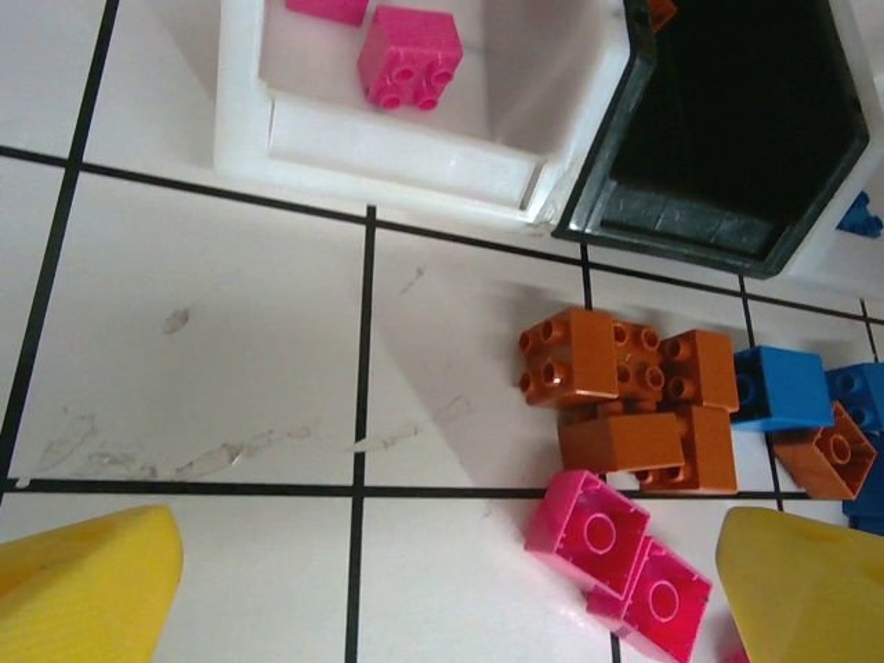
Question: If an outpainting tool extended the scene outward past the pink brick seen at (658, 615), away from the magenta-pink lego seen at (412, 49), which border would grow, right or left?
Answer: Right

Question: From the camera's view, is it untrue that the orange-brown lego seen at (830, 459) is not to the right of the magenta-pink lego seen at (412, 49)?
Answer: Yes

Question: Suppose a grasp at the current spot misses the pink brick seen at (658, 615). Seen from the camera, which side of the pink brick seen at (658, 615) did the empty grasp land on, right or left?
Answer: Left

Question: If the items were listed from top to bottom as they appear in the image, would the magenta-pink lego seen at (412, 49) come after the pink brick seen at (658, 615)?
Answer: No

